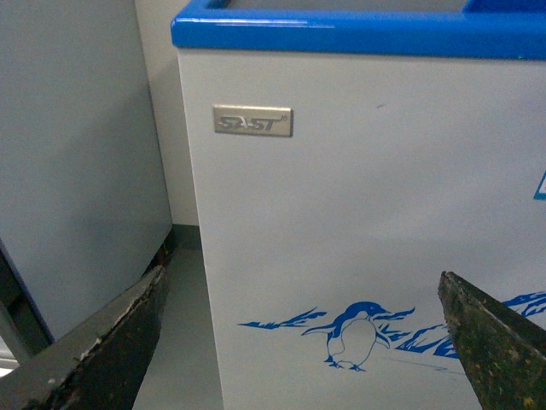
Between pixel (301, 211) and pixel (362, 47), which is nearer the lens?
Pixel (362, 47) is closer.

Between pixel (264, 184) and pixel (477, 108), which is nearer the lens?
Pixel (477, 108) is closer.

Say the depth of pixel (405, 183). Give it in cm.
Maybe 30.7 cm.

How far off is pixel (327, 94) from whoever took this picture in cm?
28.2 cm from the camera.

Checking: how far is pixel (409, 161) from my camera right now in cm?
Its depth is about 29.7 cm.

